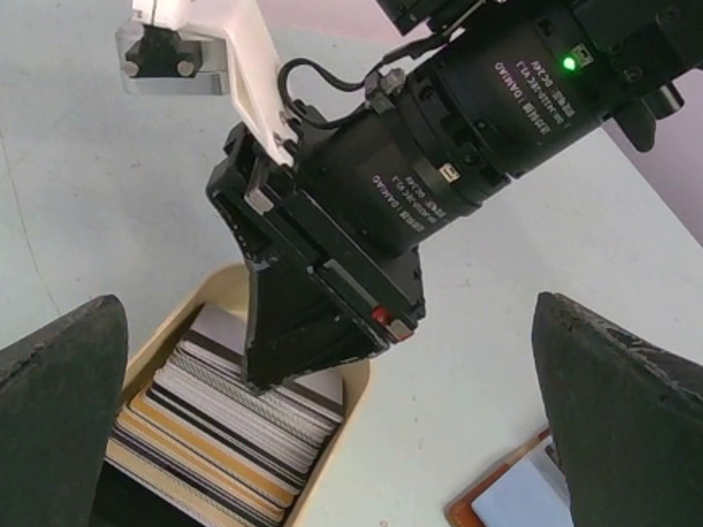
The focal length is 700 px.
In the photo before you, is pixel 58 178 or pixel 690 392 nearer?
pixel 690 392

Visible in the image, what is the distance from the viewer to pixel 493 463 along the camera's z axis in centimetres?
42.4

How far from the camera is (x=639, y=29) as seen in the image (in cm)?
20.6

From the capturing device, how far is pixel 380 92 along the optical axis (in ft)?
0.819

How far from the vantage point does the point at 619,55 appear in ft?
0.703

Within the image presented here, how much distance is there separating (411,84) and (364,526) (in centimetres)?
22.6

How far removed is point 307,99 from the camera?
59.1cm

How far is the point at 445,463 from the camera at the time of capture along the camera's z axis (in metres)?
0.407

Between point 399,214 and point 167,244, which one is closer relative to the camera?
point 399,214

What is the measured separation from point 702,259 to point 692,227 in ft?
0.339

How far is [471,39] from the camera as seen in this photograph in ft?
0.758

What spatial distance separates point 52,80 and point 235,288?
212 mm

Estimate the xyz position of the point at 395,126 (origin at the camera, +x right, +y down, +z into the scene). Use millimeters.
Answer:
(15, -49, 248)

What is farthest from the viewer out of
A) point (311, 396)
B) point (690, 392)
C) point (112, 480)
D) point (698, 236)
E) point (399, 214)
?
point (698, 236)

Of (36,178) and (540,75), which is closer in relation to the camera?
(540,75)

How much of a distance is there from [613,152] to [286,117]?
641 millimetres

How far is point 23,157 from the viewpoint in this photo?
0.408 meters

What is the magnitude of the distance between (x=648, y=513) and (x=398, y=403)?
0.326 meters

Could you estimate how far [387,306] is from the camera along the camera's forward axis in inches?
10.65

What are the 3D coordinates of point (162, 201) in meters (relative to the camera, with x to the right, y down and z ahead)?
(-0.121, -0.040, 0.438)

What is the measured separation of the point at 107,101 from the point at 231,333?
8.51 inches

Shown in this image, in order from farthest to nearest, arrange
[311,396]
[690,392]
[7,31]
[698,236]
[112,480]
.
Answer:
[698,236] > [7,31] > [311,396] > [112,480] > [690,392]

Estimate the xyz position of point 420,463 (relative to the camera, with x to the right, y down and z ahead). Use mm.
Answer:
(39, 113, 400)
